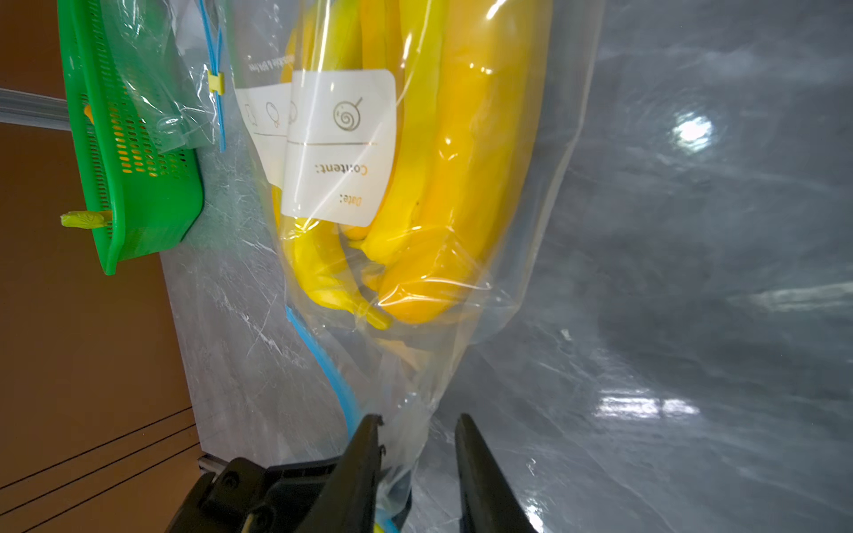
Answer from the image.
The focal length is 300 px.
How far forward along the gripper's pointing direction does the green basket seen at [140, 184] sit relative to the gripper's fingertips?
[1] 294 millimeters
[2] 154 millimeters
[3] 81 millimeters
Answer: 1
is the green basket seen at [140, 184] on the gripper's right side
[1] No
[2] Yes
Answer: 1
